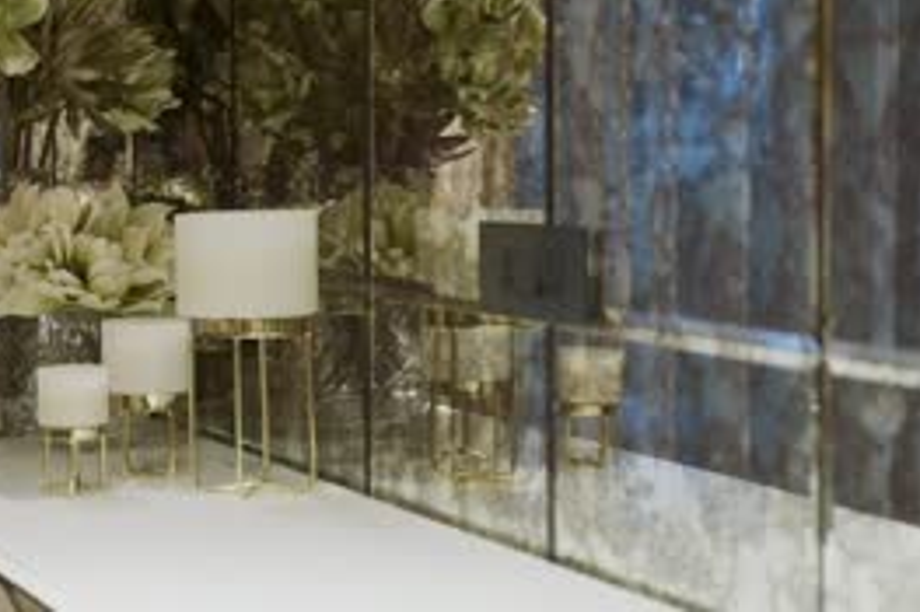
In camera coordinates, the green flower at (64,257) has a depth of 373 centimeters.
The spot at (208,236) lies at roughly 345 centimeters from the camera.
From where the picture was taken, the white pillar candle at (246,264) is about 344 centimeters away.
The spot at (746,445) and the tall candle holder at (253,312) differ in depth, and the closer of them is the spot at (746,445).
Judging by eye, the gold candle holder at (264,344) is 364 centimeters from the camera.
Of the spot at (344,134) and the spot at (743,316), the one farther from the camera is the spot at (344,134).
The distance separating the white pillar candle at (246,264) and the gold candle holder at (264,344) is roughly 23 centimeters.
